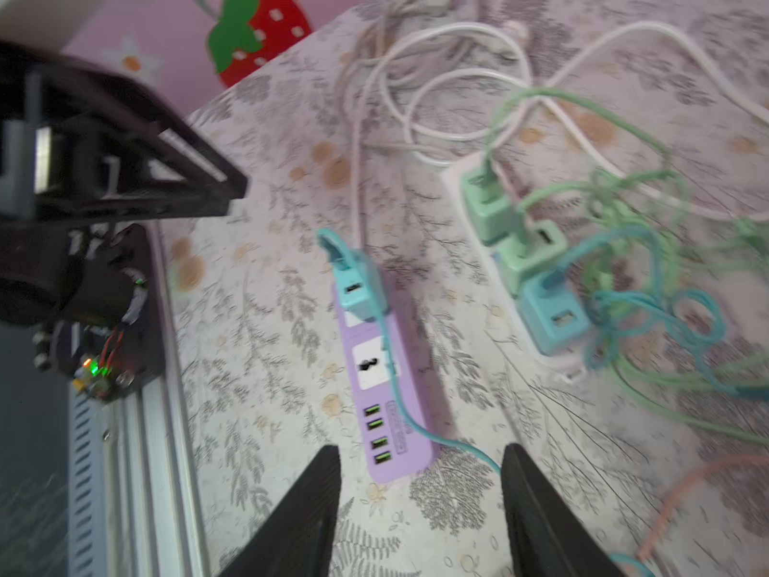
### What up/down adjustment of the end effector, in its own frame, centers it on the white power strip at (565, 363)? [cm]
You'd move 6.1 centimetres down.

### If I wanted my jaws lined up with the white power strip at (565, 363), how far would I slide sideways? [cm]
Roughly 10.0 centimetres right.

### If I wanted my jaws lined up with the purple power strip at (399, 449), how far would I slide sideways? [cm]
Roughly 1.7 centimetres left.

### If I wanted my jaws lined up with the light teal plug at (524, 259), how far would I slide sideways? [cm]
Roughly 6.4 centimetres right.

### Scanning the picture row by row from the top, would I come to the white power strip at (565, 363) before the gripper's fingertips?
Yes.

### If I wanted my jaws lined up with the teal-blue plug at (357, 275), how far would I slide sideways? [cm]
Roughly 4.8 centimetres left.

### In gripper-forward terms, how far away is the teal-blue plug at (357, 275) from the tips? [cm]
Something like 14.8 centimetres.

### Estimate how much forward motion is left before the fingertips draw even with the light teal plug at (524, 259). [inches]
Looks like 5.1 inches.

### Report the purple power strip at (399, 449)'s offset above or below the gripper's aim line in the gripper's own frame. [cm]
Move 11.4 centimetres down.

